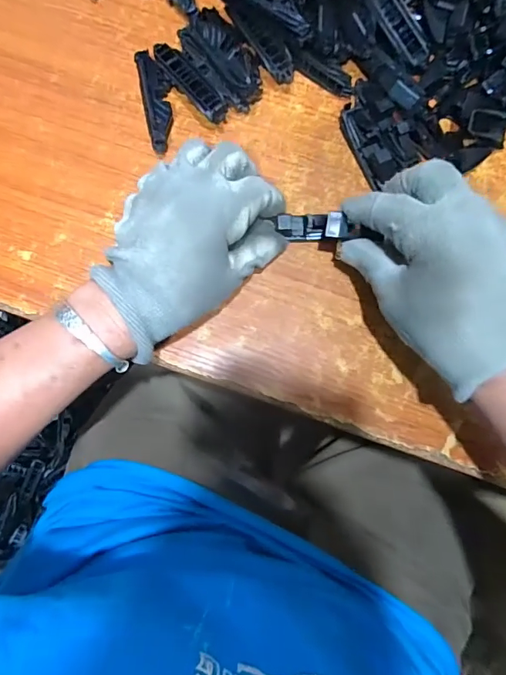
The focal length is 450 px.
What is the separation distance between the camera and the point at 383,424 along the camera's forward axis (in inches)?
12.61

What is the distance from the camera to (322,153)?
0.346 m

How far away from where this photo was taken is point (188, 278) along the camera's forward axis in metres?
0.264

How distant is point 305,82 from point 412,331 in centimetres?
22.0

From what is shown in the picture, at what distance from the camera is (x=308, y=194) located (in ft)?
1.120

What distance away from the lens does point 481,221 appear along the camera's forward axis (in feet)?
0.803

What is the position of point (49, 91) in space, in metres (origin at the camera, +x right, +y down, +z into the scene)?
(-0.161, -0.194, 0.338)

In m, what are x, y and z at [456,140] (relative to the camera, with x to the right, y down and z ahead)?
(0.151, -0.149, 0.349)

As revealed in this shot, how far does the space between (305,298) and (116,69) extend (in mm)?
237

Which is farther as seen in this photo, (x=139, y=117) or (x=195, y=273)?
(x=139, y=117)

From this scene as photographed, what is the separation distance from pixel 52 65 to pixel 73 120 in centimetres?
5.6

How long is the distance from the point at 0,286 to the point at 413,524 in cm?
40.1

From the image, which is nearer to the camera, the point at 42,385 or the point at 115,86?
the point at 42,385

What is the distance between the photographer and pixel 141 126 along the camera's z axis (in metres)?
0.339

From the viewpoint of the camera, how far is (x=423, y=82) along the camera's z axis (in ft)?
1.130

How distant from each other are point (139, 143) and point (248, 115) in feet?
0.288

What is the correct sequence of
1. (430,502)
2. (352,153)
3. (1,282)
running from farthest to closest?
(430,502) > (352,153) > (1,282)

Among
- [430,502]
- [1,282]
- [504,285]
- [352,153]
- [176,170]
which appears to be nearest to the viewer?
[504,285]

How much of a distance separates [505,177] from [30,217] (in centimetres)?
35.8

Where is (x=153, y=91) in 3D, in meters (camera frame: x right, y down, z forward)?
(-0.074, -0.184, 0.327)

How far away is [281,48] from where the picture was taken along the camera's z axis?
1.094 feet

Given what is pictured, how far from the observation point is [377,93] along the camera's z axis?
33.9 centimetres

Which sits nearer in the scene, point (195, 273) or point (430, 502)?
point (195, 273)
